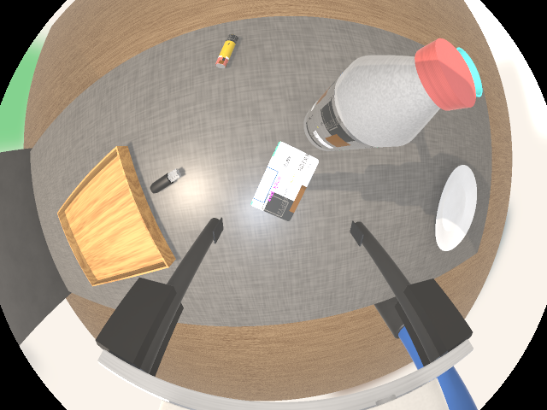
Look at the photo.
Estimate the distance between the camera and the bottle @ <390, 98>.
62 mm.
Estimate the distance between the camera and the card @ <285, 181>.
216 mm.
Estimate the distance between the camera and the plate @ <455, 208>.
232 mm.
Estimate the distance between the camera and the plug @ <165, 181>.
198 mm.
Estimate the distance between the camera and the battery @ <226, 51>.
160 mm.
